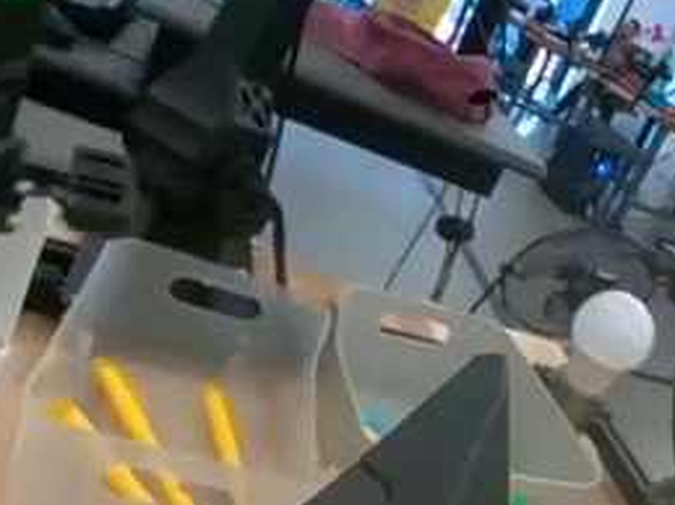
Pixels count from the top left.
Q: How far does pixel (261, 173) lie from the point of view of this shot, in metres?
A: around 0.584 metres
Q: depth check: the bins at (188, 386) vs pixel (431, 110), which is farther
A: pixel (431, 110)
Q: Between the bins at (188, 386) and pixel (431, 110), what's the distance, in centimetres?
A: around 50.5 centimetres
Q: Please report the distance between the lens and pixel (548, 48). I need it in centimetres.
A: around 465.8 centimetres
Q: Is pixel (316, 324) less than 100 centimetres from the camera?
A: yes
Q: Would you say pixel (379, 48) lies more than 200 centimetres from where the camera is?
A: no
